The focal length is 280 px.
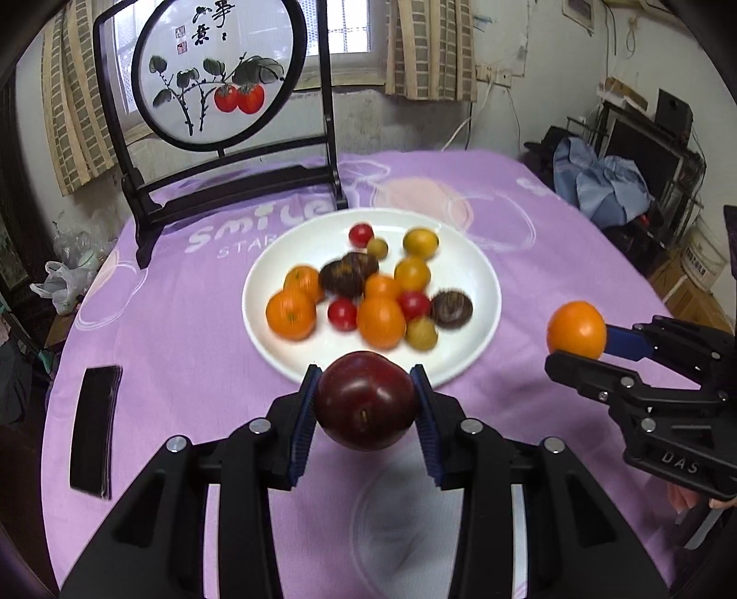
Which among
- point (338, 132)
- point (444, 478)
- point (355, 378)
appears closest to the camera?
point (444, 478)

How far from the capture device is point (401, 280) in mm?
272

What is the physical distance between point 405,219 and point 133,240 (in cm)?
48.4

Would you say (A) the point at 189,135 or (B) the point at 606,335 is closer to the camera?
(B) the point at 606,335

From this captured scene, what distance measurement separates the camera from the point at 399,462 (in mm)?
189

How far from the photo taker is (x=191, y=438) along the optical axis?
193 millimetres

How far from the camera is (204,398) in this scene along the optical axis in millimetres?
220

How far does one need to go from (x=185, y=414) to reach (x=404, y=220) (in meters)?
0.33

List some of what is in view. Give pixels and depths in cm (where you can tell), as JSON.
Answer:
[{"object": "painted persimmon panel", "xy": [212, 79]}, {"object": "black phone", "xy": [95, 433]}, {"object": "white plate", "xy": [479, 286], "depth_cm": 28.0}, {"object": "dark red plum", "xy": [364, 401], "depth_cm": 9.1}]

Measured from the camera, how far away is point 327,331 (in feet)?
0.86

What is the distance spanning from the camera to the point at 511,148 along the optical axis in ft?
3.50

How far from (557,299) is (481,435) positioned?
0.971ft

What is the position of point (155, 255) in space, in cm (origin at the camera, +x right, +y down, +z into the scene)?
(-34.6, -7.9, 37.1)

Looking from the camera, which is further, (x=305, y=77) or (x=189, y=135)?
(x=305, y=77)

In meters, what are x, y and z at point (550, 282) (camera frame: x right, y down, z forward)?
(0.235, -0.026, 0.303)

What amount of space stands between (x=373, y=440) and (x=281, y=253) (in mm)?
271

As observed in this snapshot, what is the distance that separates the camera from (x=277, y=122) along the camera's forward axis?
0.83 meters

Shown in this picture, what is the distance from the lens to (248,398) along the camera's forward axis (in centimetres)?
22.3
